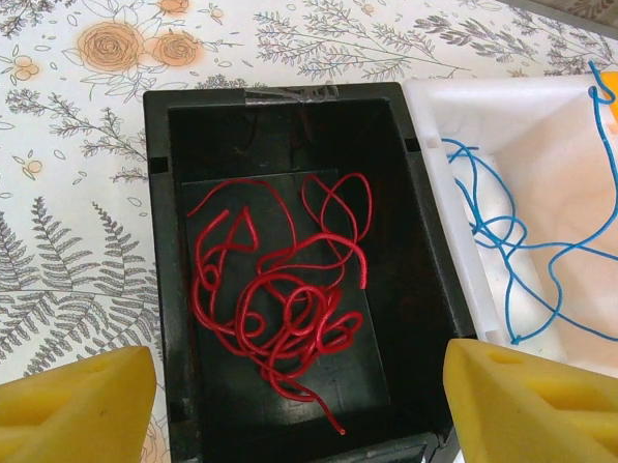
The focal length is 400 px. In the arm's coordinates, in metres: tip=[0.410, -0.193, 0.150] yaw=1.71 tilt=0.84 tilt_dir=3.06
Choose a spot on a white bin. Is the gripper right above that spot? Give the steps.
White bin: pixel (467, 258)
Spot straight below the gripper: (241, 366)
Offset right in the picture ≈ 0.087 m
Offset up in the picture ≈ 0.041 m
Picture right, in the arm's axes = (cos(yaw), sin(yaw)) = (cos(1.71), sin(1.71)) = (-0.139, 0.990)
Picture up, in the arm's axes = (-sin(yaw), cos(yaw)) = (-0.990, -0.139)
Move = offset right × picture right + offset up × picture up = 0.087 × (-0.139, 0.990) + 0.041 × (-0.990, -0.139) = (-0.053, 0.080) m
New position = tip + move = (0.410, -0.193) + (-0.053, 0.080) = (0.357, -0.113) m
Distance to move = √((-0.053)² + 0.080²) = 0.096 m
Lined up (within 0.02 m)? 0.096 ≥ 0.02, so no
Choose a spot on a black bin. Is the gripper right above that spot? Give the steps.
Black bin: pixel (157, 277)
Spot straight below the gripper: (241, 366)
Offset right in the picture ≈ -0.038 m
Offset up in the picture ≈ 0.031 m
Picture right, in the arm's axes = (cos(yaw), sin(yaw)) = (cos(1.71), sin(1.71)) = (-0.139, 0.990)
Picture up, in the arm's axes = (-sin(yaw), cos(yaw)) = (-0.990, -0.139)
Move = offset right × picture right + offset up × picture up = -0.038 × (-0.139, 0.990) + 0.031 × (-0.990, -0.139) = (-0.025, -0.042) m
New position = tip + move = (0.410, -0.193) + (-0.025, -0.042) = (0.385, -0.235) m
Distance to move = √((-0.025)² + (-0.042)²) = 0.049 m
Lined up (within 0.02 m)? 0.049 ≥ 0.02, so no
